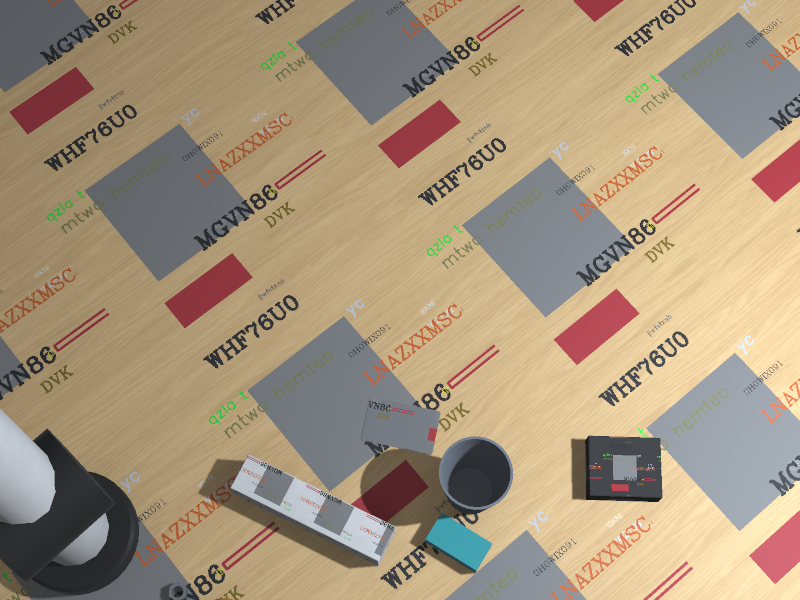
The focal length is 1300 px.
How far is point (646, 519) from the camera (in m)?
1.510
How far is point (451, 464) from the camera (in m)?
1.479
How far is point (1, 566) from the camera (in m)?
1.484
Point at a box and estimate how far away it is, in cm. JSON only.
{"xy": [313, 509], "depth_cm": 147.0}
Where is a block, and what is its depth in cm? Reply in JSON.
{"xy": [458, 542], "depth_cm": 147.7}
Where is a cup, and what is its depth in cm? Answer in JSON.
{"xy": [475, 474], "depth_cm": 152.1}
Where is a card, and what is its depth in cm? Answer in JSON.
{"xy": [401, 425], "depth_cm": 154.3}
